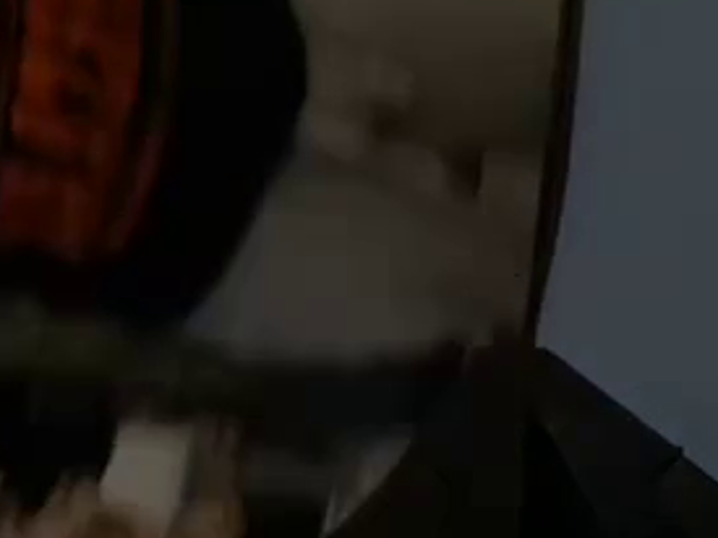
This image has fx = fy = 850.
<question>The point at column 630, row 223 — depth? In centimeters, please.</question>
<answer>31.2 centimeters or so.</answer>
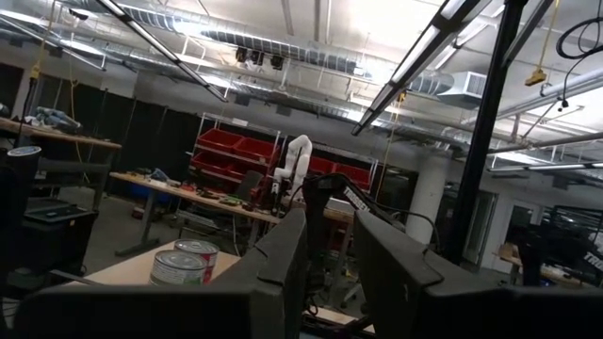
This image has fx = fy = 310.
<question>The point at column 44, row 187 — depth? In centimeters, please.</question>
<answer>326.2 centimeters or so.</answer>
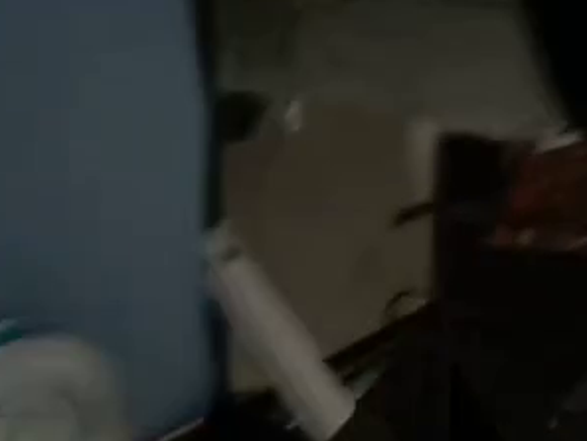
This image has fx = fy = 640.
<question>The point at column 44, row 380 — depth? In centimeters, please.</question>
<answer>28.1 centimeters or so.</answer>
